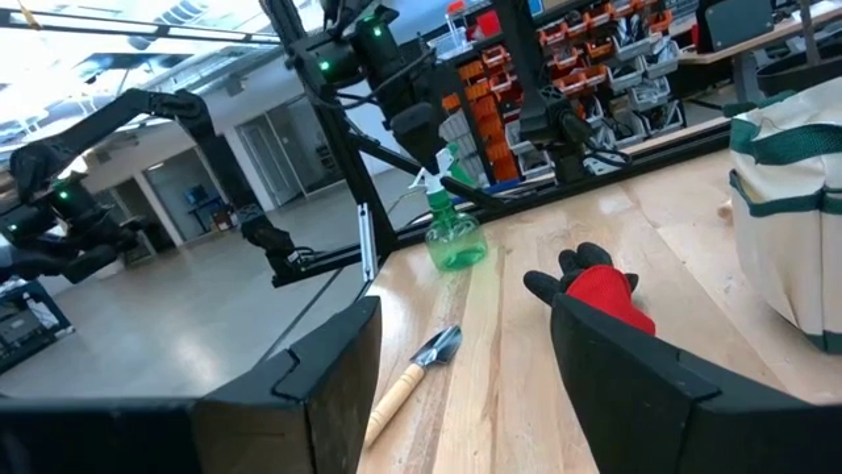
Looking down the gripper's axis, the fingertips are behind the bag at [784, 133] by 161 mm.
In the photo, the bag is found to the right of the gripper.
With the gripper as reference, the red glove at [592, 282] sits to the right.
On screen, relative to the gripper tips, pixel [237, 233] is higher.
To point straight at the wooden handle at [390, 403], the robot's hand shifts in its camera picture down.
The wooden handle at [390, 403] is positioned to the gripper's left.
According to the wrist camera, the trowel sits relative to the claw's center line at 210 mm down.
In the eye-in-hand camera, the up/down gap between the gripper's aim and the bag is 26 mm up.
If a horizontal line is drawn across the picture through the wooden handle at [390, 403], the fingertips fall above it.
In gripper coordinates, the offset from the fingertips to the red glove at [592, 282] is 126 mm right, 98 mm down and 212 mm forward.
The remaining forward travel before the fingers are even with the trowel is 274 mm.
